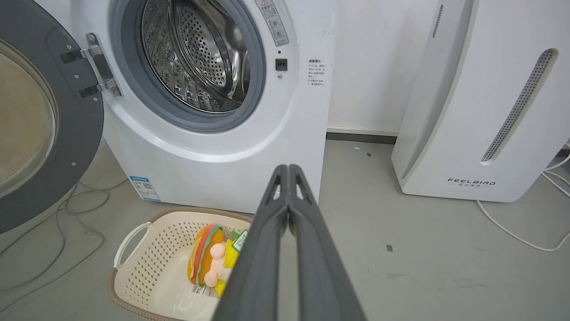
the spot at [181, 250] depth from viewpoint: 24.3 in
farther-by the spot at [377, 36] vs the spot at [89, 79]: 12.3 in
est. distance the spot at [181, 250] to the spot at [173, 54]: 26.1 in
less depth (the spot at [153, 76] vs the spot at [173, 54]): the spot at [153, 76]
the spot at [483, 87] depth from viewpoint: 19.6 in
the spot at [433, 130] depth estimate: 24.0 in
